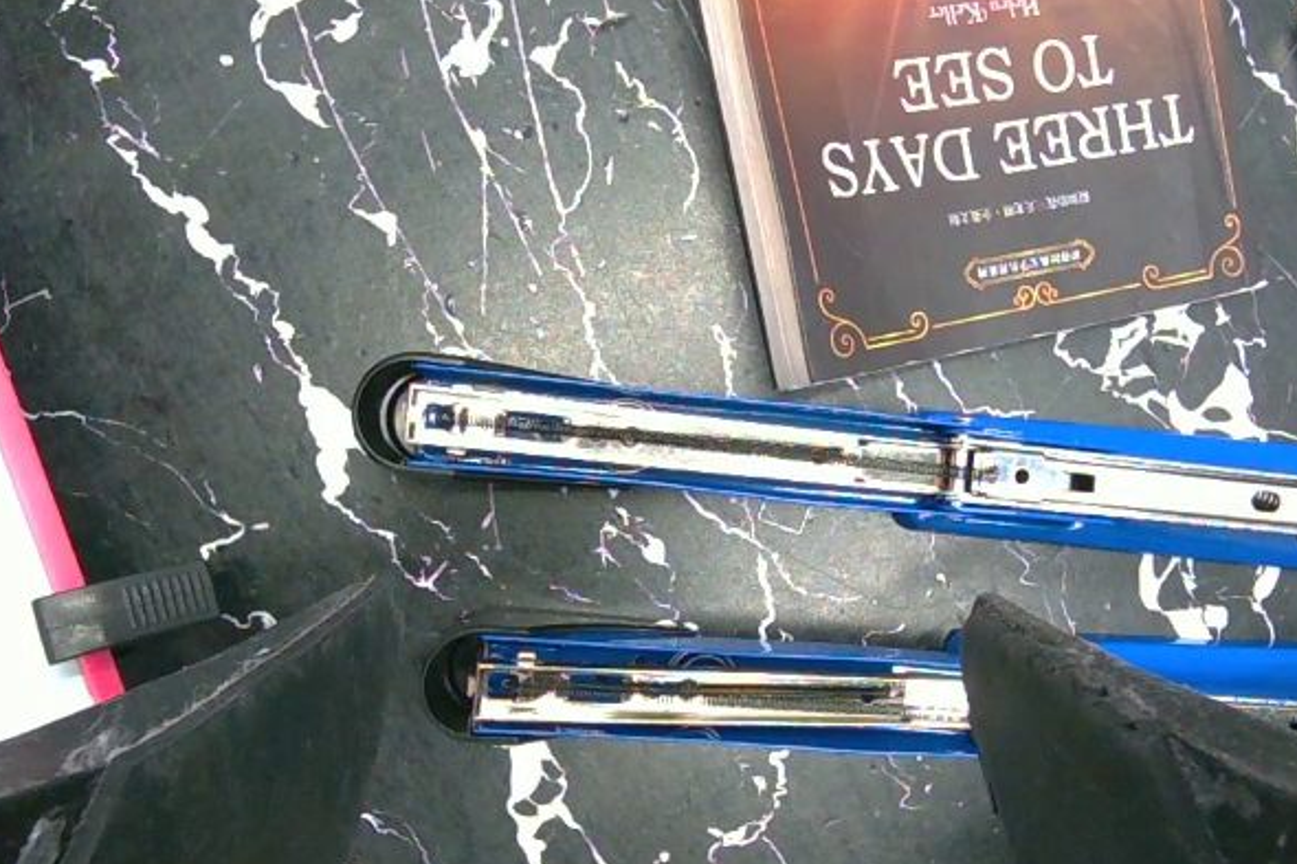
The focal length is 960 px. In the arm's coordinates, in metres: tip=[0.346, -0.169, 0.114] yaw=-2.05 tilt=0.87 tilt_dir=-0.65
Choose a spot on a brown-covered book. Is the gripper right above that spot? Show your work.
Brown-covered book: at (974, 97)
Spot straight below the gripper: (603, 551)
Gap right in the image ≈ 0.093 m
Gap up in the image ≈ 0.117 m
Image right, in the arm's axes = (cos(yaw), sin(yaw)) = (cos(-2.05), sin(-2.05)) = (-0.461, -0.887)
Image up, in the arm's axes = (-sin(yaw), cos(yaw)) = (0.887, -0.461)
Move = gap right × image right + gap up × image up = 0.093 × (-0.461, -0.887) + 0.117 × (0.887, -0.461) = (0.061, -0.136) m
Goal = tip + move = (0.346, -0.169) + (0.061, -0.136) = (0.407, -0.305) m
Distance to move = √(0.061² + (-0.136)²) = 0.149 m
Lined up (within 0.02 m)? 0.149 ≥ 0.02, so no
